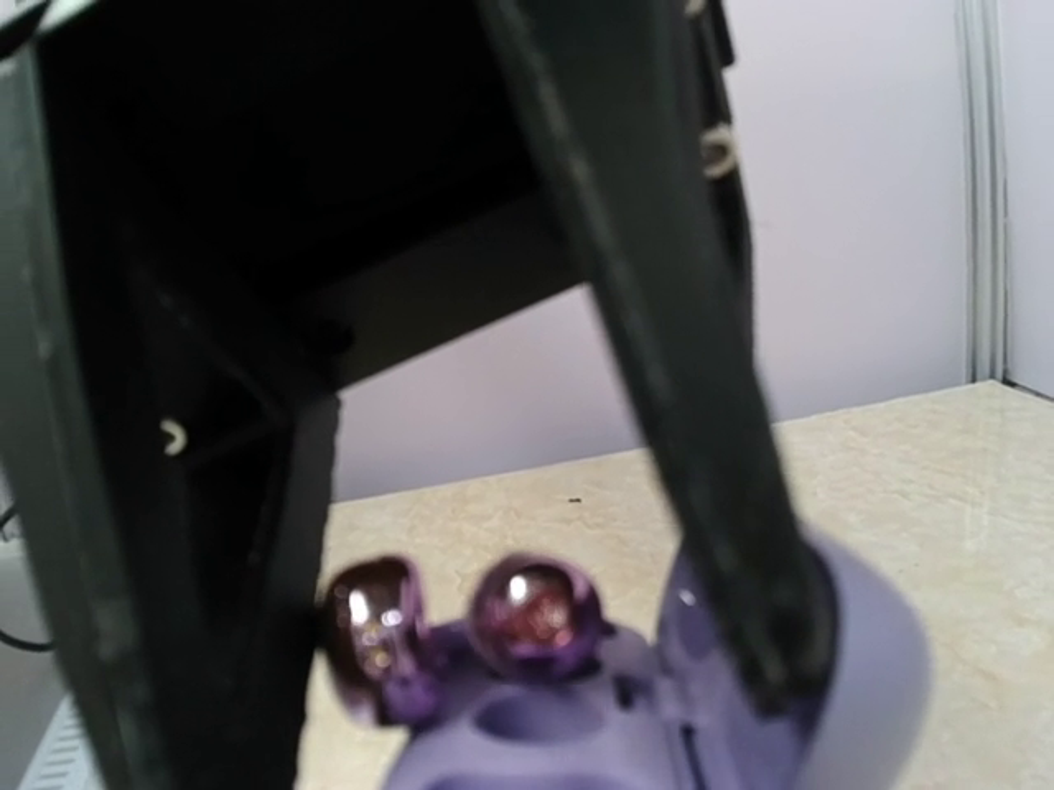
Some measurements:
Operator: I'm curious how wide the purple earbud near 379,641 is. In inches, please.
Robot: 0.4 inches
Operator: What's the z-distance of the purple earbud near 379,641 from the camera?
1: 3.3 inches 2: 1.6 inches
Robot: 1
